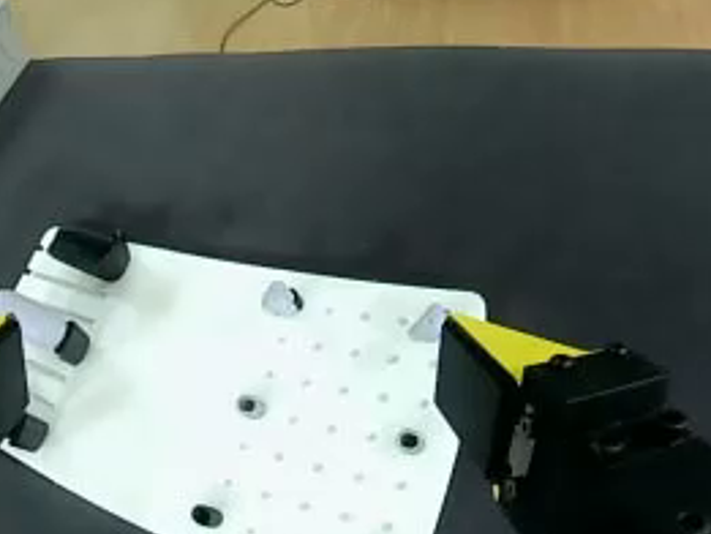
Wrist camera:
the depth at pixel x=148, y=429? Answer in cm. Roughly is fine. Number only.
29

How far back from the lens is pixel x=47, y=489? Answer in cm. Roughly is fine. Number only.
28

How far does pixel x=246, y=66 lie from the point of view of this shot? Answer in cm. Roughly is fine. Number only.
42

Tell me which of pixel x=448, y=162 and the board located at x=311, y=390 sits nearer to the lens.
board located at x=311, y=390

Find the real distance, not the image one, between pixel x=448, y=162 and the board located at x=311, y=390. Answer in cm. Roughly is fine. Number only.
15

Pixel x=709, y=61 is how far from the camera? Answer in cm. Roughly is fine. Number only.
31

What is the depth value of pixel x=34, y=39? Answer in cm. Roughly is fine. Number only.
202

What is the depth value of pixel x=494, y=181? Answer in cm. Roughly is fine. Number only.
32

